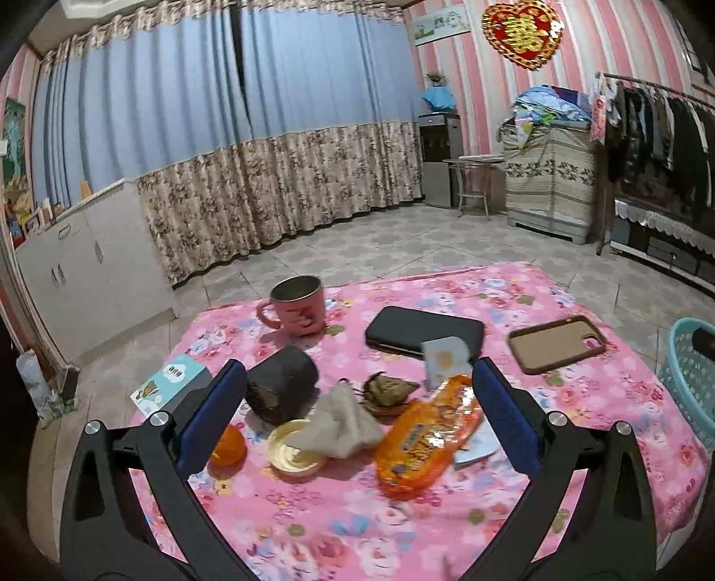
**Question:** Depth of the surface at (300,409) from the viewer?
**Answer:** 10.5 inches

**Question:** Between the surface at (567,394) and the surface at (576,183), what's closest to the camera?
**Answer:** The surface at (567,394)

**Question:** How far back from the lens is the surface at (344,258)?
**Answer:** 73.6 inches

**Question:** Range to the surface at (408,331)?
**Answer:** 13.8 inches

